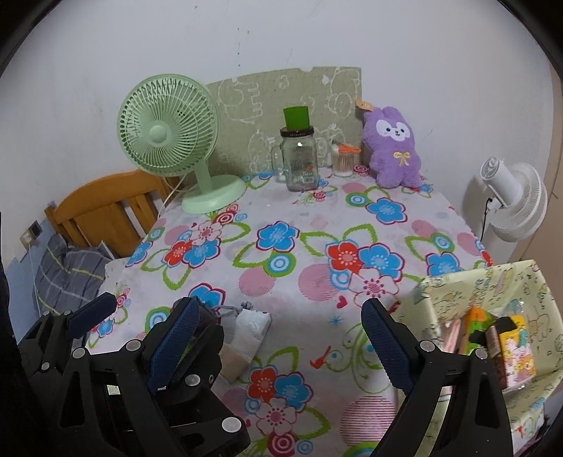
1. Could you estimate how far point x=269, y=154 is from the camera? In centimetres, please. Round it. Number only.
56
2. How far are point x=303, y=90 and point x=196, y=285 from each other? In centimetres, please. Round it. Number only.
50
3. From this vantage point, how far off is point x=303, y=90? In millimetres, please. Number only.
443
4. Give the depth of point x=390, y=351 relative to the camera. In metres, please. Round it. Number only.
0.08
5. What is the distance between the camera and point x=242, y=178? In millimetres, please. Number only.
581
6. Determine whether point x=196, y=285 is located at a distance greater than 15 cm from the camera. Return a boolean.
True
